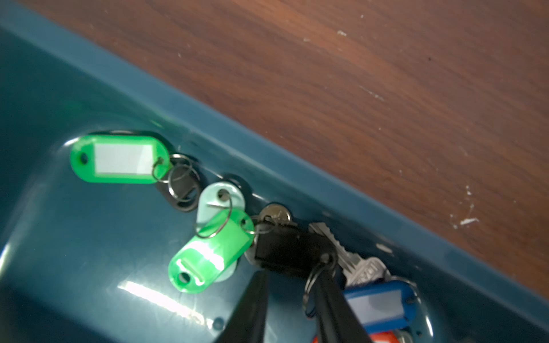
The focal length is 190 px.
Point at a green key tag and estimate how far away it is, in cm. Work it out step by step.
Pixel: (107, 159)
Edge pixels: (120, 182), (121, 135)
Span in the image = √((121 - 120)² + (182 - 135)²) = 47 px
True span ≈ 2.2 cm
Distance from the camera = focal length × true span / span in the image = 190 × 2.2 / 47 = 8.9 cm
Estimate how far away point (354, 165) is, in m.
0.116
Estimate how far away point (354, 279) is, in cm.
10.0
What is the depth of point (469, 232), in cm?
11.8
